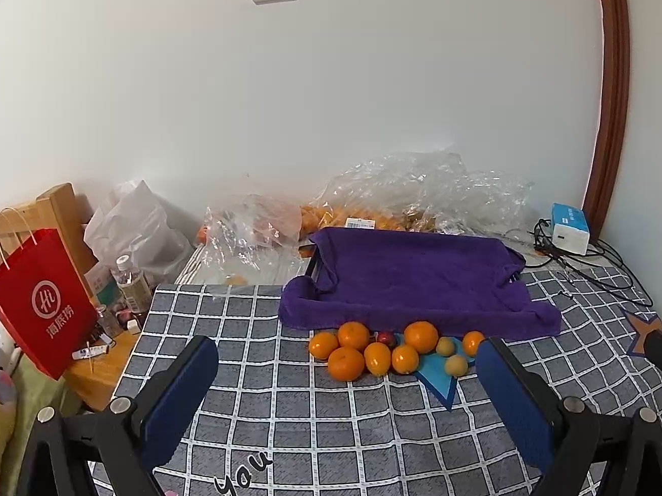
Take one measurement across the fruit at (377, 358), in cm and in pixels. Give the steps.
Real size ~ 4.0 cm
Edge pixels: (377, 341), (377, 376)
Size in pixels = 376 - 341 = 35 px
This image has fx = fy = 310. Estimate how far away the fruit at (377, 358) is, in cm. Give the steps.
Depth = focal length * real size / size in pixels = 310 * 4.0 / 35 = 35.4 cm
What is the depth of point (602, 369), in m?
0.292
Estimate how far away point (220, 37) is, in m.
0.489
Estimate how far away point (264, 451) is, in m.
0.246
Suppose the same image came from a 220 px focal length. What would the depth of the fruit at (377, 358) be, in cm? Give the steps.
Depth = focal length * real size / size in pixels = 220 * 4.0 / 35 = 25.1 cm
